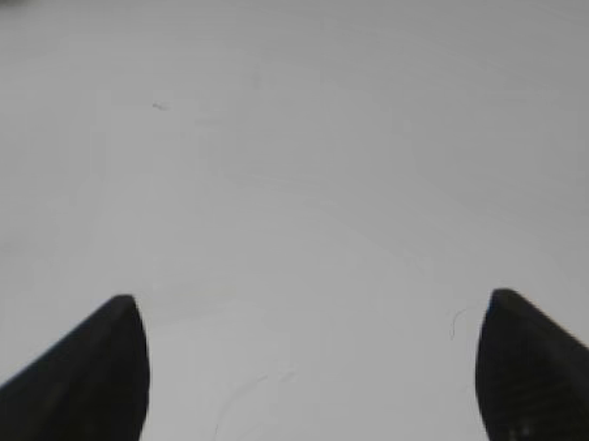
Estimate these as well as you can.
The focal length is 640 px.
Input: Tell me how far into the scene the point at (107, 129) sits, measured from the camera. Use cm. Leave out the unit.
Output: 45.6
Input: how far apart the point at (530, 162) and the point at (329, 360)
Use cm. Leave out the unit.
Output: 19.7
Input: What's the z-distance of the point at (524, 369) from the camera in cm? Leave out the unit.
Output: 9.8
Input: How far off is the point at (530, 162) from whoever took this picture in cm? Leave out the unit.
Output: 42.5
Input: Looking at this photo, what's the depth of the point at (374, 440) in cm? Leave out the unit.
Output: 32.3
Input: What's the depth to the point at (568, 264) in cm? Leave out the unit.
Output: 37.8
Input: Q: distance between the point at (568, 264) and the point at (524, 369) in cm? Leave out the unit.
Output: 30.8
Input: i need the depth for the point at (329, 360)
Use cm. Leave out the unit.
Output: 34.8
